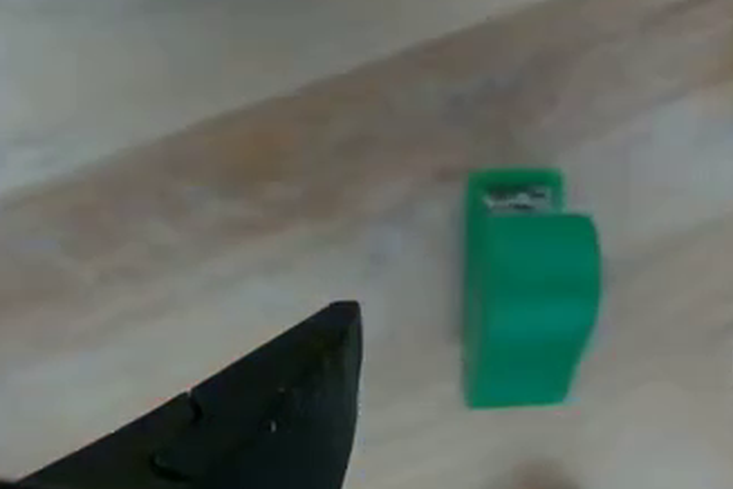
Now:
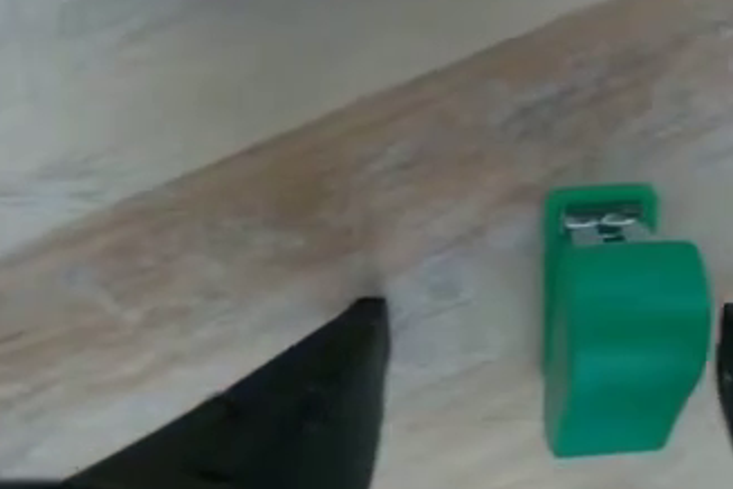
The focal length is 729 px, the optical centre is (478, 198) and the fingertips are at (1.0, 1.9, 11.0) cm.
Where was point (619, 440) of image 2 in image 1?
[526, 393]
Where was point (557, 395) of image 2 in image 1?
[472, 350]
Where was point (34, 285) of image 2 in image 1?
out of view
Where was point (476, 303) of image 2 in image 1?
[405, 268]
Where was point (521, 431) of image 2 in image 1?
[440, 383]
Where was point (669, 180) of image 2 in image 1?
[573, 165]
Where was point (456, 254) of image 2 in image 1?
[388, 225]
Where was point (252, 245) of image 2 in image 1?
[203, 212]
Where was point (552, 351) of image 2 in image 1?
[469, 309]
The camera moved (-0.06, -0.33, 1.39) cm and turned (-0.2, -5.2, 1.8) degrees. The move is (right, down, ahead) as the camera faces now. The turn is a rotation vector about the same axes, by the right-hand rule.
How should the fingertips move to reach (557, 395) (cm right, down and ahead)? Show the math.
Same point in image 1: (472, 350)
Lens distortion: small
Corrected for the turn = (472, 350) rotated by (0.2, 5.2, -1.8) degrees = (543, 347)
Parallax in y = 347 - 395 = -48 px
Pixels from centre = 347 - 198 = 149 px
Depth = (focal length * move down - pixels from centre * move ahead) / parallax = (729 * (-0.33) - 149 * 1.39) / (-48) = (-240.57 - 207.11) / (-48) = -447.68 / (-48) = 9.3 cm
Right of the camera = (x - centre x) * depth / focal length = (557 - 478) * 9.3 / 729 = 1.0 cm
Down from the camera = (y - centre y) * depth / focal length = (395 - 198) * 9.3 / 729 = 2.5 cm
Offset = (right, down, depth) - fingertips = (1.0, 2.5, 9.3) - (1.0, 1.9, 11.0) = (0.0, 0.6, -1.7) cm
Between the fingers? yes
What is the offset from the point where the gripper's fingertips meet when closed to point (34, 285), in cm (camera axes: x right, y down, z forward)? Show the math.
Same point in image 1: out of view, so can't triangulate
Estimated depth ≈ 9.2 cm
Right of the camera = (x - centre x) * depth / focal length = (34 - 478) * 9.2 / 729 = -5.6 cm
Down from the camera = (y - centre y) * depth / focal length = (285 - 198) * 9.2 / 729 = 1.1 cm
Offset = (right, down, depth) - fingertips = (-5.6, 1.1, 9.2) - (1.0, 1.9, 11.0) = (-6.6, -0.8, -1.8) cm
Between the fingers? no
